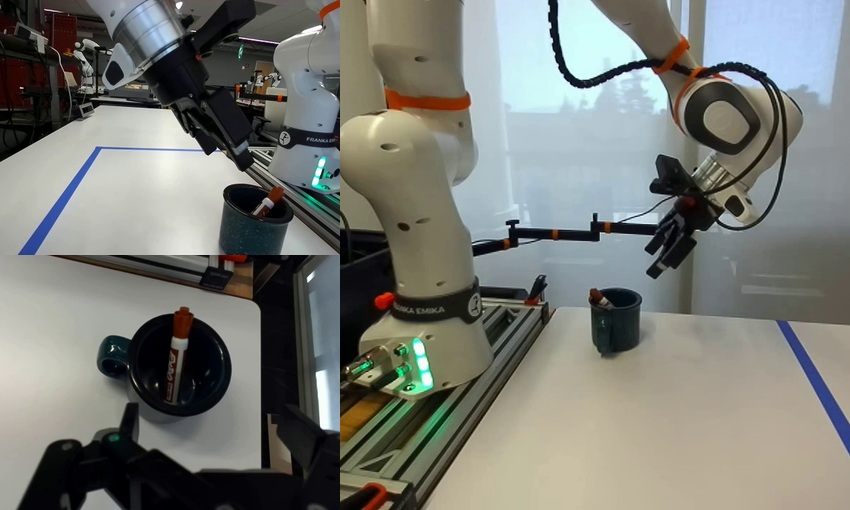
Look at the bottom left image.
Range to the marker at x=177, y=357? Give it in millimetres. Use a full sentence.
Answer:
The marker at x=177, y=357 has a depth from the camera of 263 mm.
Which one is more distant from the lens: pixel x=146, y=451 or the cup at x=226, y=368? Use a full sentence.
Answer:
As for pixel x=146, y=451 and the cup at x=226, y=368, the farther away is the cup at x=226, y=368.
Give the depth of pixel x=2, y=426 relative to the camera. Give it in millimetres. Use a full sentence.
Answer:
The camera's distance to pixel x=2, y=426 comes out to 278 mm.
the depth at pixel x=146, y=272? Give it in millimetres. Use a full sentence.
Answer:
The z-distance from the camera to pixel x=146, y=272 is 372 mm.
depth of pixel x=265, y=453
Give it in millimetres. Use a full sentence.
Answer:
Relative to the camera, pixel x=265, y=453 sits at a depth of 1165 mm.
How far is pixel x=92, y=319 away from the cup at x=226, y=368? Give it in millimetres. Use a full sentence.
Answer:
Taking depth into account, pixel x=92, y=319 and the cup at x=226, y=368 are 188 mm apart.
